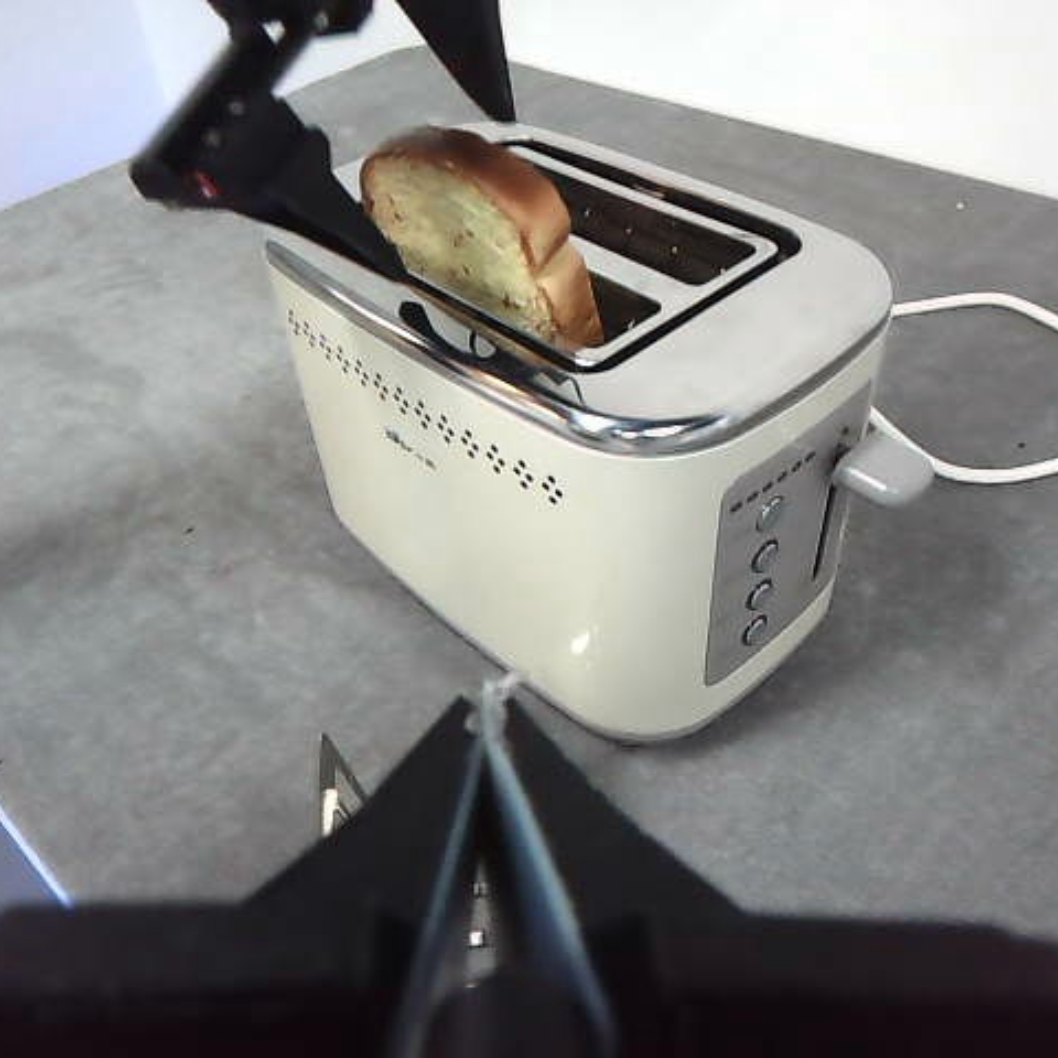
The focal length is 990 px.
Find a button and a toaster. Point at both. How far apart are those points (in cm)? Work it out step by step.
Button: pixel (772, 508), depth: about 34.5 cm
Toaster: pixel (620, 512), depth: about 32.1 cm
Difference in the image plane: about 5.6 cm
Depth difference = 34.5 - 32.1 = 2.4 cm
Straight-line distance = sqrt(difference in the image plane^2 + depth difference^2) = sqrt(5.6^2 + 2.4^2) = 6.1 cm
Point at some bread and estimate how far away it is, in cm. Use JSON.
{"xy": [472, 219], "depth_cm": 32.9}
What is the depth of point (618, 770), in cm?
42.1
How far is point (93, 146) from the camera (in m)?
1.470
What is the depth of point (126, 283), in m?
0.759
